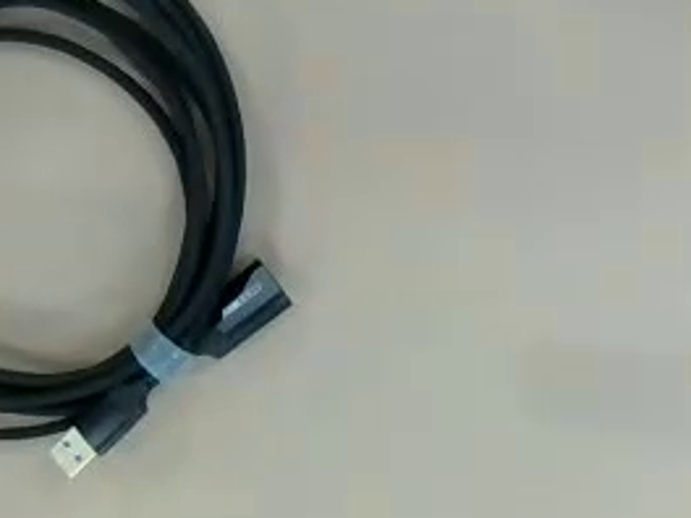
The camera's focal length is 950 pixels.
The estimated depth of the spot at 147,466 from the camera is 0.304 meters.
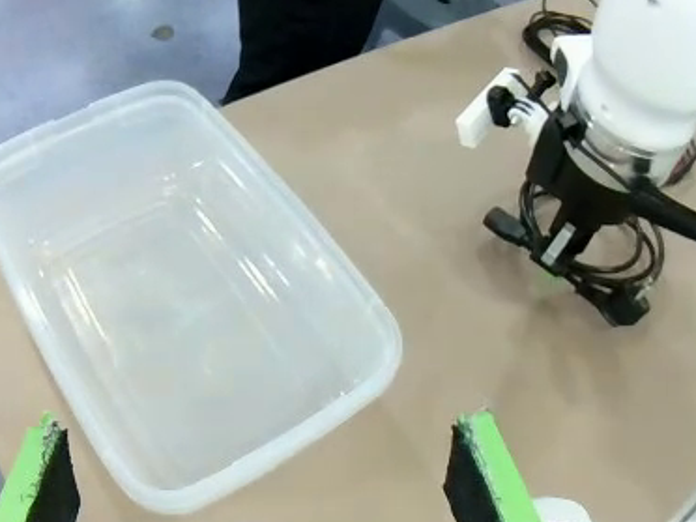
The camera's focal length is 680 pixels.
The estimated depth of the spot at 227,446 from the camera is 0.504 meters.
